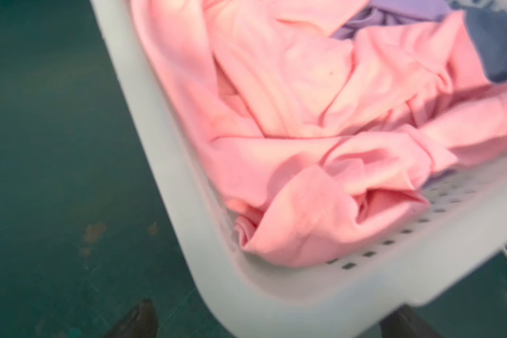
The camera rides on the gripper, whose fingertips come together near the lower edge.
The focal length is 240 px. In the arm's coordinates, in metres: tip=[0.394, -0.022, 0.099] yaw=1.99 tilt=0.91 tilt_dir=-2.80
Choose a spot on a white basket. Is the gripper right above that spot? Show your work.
White basket: at (296, 312)
Going straight down, the gripper lands at: (258, 315)
Gap right in the picture ≈ 0.012 m
Gap up in the picture ≈ 0.001 m
Picture right, in the arm's axes = (cos(yaw), sin(yaw)) = (cos(1.99), sin(1.99)) = (-0.407, 0.913)
Picture up, in the arm's axes = (-sin(yaw), cos(yaw)) = (-0.913, -0.407)
Move = gap right × picture right + gap up × picture up = 0.012 × (-0.407, 0.913) + 0.001 × (-0.913, -0.407) = (-0.006, 0.011) m
Goal = tip + move = (0.394, -0.022) + (-0.006, 0.011) = (0.388, -0.011) m
Length of the move = √((-0.006)² + 0.011²) = 0.013 m
Lined up (within 0.02 m)? 0.013 < 0.02, so yes
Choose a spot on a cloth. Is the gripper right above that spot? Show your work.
Cloth: at (323, 124)
Going straight down, the gripper lands at: (258, 315)
Gap right in the picture ≈ 0.044 m
Gap up in the picture ≈ 0.101 m
Picture right, in the arm's axes = (cos(yaw), sin(yaw)) = (cos(1.99), sin(1.99)) = (-0.407, 0.913)
Picture up, in the arm's axes = (-sin(yaw), cos(yaw)) = (-0.913, -0.407)
Move = gap right × picture right + gap up × picture up = 0.044 × (-0.407, 0.913) + 0.101 × (-0.913, -0.407) = (-0.110, -0.001) m
Goal = tip + move = (0.394, -0.022) + (-0.110, -0.001) = (0.284, -0.023) m
Length of the move = √((-0.110)² + (-0.001)²) = 0.110 m
Lined up (within 0.02 m)? 0.110 ≥ 0.02, so no
